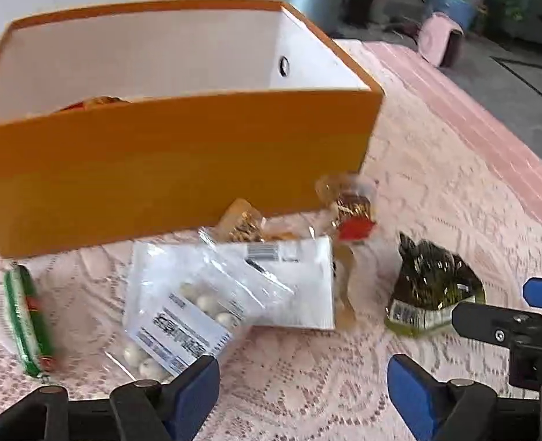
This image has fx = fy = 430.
How far into the scene is point (179, 315), counting from the camera?
Depth: 24.4 centimetres.
Which object, point (498, 49) or point (346, 319), has more distance to the camera?
Point (498, 49) sits farther back.
the camera and point (74, 352) more than 12 centimetres apart? (Y/N)
Y.
Which is further off, point (302, 397) or point (385, 220)?
Point (385, 220) is the more distant one.
Point (385, 220) from point (346, 319), distance?
Looks like 13.3 centimetres.
What is the distance between the camera and point (382, 30)?
Depth: 199.5 centimetres.
Find the distance between point (382, 30) and point (179, 315).
211.6 centimetres
